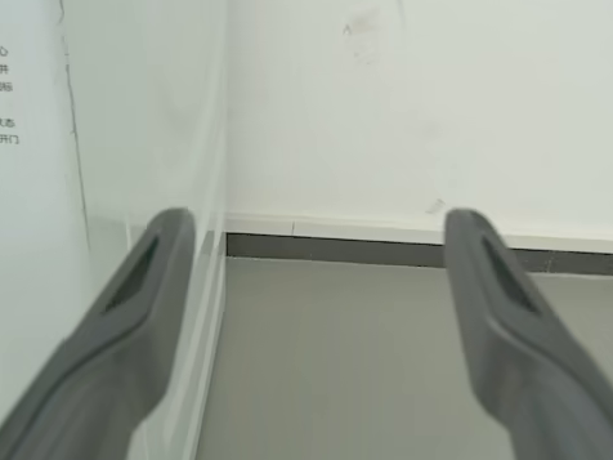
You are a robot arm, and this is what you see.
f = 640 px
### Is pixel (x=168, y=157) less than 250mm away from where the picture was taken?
no

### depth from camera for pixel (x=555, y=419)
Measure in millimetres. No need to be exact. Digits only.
75

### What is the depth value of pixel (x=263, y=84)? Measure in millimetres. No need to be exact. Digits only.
878

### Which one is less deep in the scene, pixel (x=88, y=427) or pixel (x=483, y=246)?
pixel (x=88, y=427)

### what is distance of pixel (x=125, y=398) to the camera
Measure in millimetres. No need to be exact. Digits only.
85

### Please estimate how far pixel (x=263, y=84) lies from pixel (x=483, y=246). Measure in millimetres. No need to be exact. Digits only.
808

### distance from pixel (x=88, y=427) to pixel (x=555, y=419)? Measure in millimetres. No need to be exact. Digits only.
55

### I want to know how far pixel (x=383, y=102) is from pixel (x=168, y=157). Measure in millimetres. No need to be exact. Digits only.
517

